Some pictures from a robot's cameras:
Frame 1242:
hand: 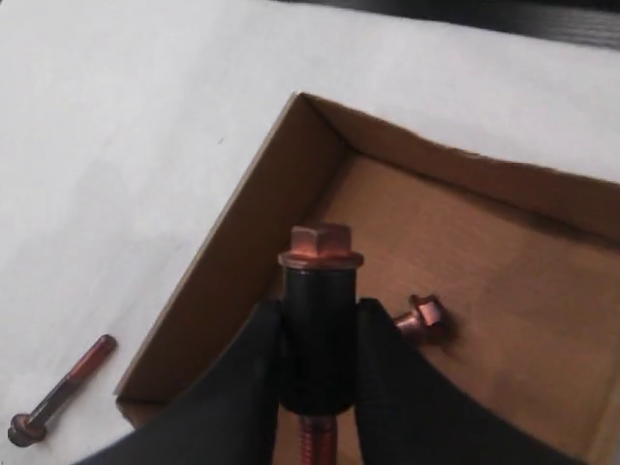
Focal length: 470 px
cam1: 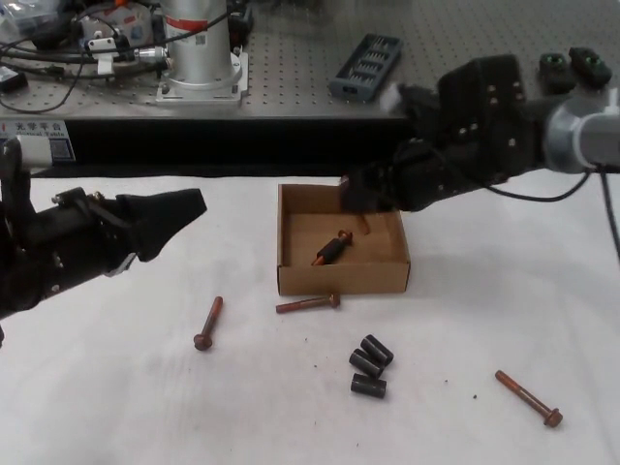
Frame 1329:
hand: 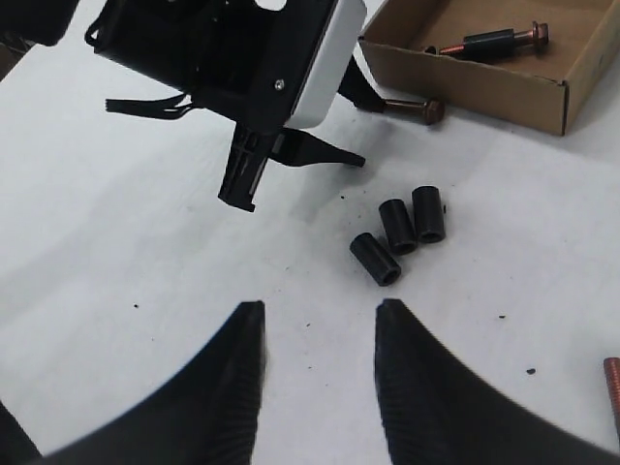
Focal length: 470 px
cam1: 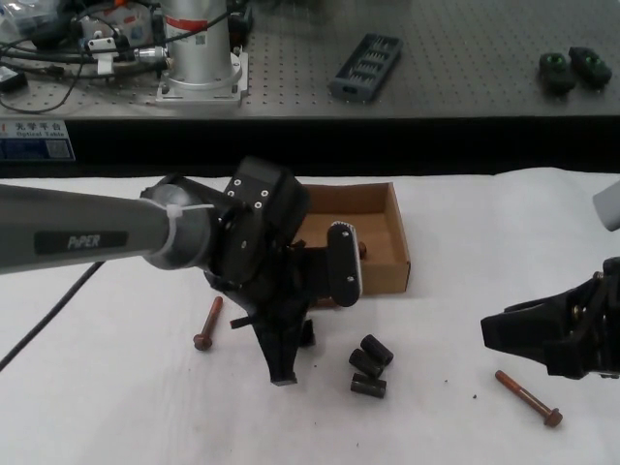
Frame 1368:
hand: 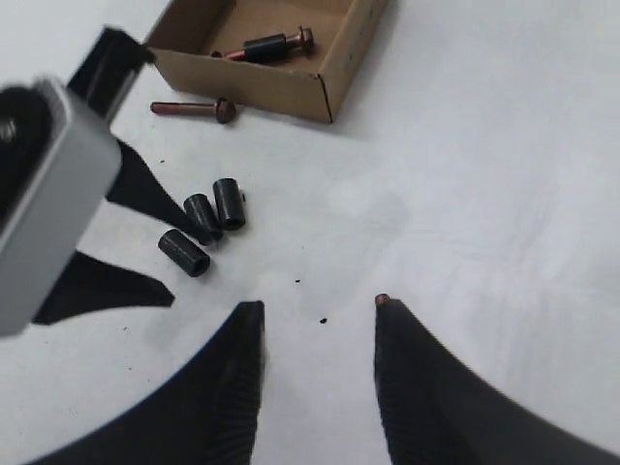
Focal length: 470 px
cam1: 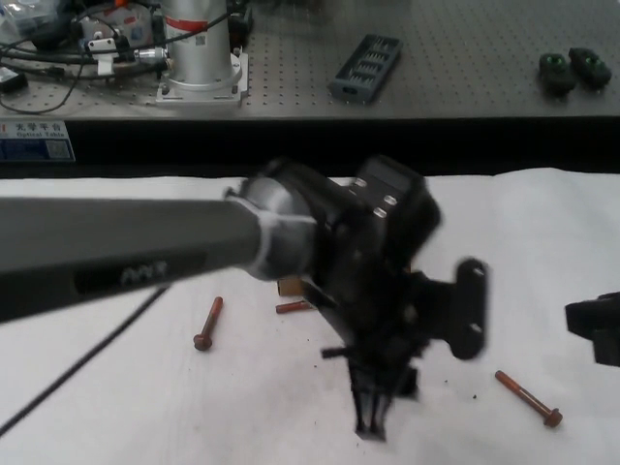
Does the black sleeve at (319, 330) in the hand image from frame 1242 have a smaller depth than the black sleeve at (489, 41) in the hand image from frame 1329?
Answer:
yes
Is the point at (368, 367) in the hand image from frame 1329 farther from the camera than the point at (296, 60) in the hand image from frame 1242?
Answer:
no
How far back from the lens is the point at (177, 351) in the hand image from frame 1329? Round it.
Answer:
34 centimetres
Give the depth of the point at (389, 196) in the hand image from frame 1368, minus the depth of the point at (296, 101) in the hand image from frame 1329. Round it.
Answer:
12 centimetres
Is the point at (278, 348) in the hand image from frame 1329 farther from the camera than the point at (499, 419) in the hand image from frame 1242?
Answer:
yes
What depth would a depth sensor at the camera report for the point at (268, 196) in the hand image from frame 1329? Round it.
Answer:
38 centimetres
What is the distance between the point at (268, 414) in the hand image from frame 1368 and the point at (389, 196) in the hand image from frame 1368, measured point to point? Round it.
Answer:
16 centimetres
